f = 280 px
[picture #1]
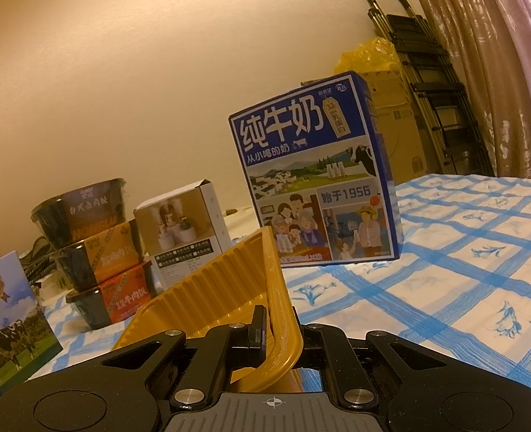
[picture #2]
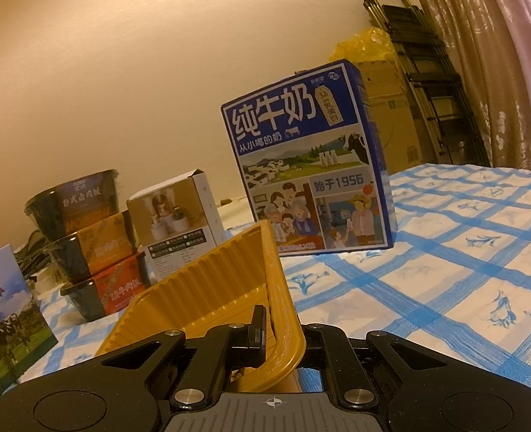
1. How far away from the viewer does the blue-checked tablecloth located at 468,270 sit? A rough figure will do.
27 cm
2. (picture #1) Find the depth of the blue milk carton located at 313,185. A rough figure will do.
44 cm
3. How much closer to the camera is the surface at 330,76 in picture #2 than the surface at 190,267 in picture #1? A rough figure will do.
13 cm
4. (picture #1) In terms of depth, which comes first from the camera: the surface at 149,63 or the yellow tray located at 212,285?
The yellow tray located at 212,285
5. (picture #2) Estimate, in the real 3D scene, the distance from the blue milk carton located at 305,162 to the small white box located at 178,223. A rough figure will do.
24 cm
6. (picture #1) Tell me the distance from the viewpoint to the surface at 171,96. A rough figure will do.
123 cm
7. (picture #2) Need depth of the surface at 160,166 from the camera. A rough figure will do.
124 cm
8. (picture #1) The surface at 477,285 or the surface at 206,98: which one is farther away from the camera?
The surface at 206,98
